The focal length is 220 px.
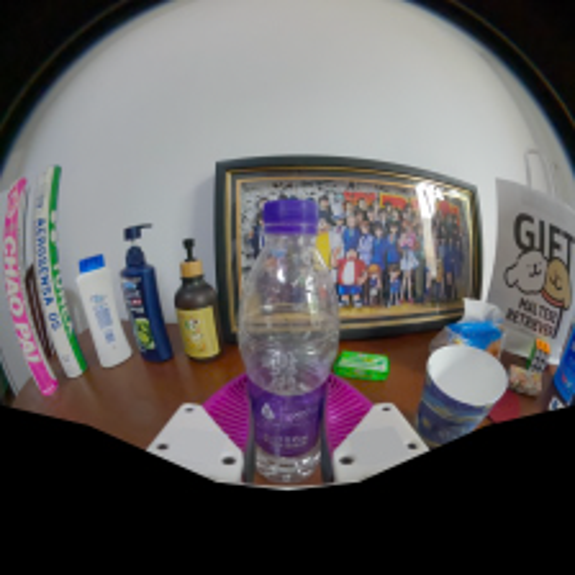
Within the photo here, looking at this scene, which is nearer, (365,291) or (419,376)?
(419,376)

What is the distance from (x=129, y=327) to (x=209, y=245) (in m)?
0.30

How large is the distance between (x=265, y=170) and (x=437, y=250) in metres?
0.39

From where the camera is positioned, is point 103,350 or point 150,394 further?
point 103,350

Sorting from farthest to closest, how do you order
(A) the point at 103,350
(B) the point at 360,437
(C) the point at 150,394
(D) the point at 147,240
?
(D) the point at 147,240, (A) the point at 103,350, (C) the point at 150,394, (B) the point at 360,437

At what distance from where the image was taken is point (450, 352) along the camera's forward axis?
17.9cm

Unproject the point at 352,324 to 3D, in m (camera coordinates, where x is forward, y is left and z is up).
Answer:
(0.401, -0.119, -0.071)

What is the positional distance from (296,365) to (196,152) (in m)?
0.50

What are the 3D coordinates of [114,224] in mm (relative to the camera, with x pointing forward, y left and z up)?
(433, 456, 161)

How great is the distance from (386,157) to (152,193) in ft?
1.77

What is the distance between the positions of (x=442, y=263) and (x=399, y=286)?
0.422ft

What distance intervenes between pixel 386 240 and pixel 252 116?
387mm

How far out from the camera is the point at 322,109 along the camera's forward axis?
1.228 feet

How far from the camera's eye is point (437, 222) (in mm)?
395

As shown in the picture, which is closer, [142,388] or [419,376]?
[142,388]

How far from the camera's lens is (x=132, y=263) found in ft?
0.97

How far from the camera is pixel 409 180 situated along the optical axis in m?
0.38

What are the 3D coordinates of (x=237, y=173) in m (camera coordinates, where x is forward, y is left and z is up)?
(0.364, 0.094, 0.206)

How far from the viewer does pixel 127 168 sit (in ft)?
1.30

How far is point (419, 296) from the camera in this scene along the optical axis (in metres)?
0.41

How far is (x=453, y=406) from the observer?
116 millimetres

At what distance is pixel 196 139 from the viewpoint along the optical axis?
15.42 inches

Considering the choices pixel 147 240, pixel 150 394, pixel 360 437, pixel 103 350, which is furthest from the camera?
pixel 147 240
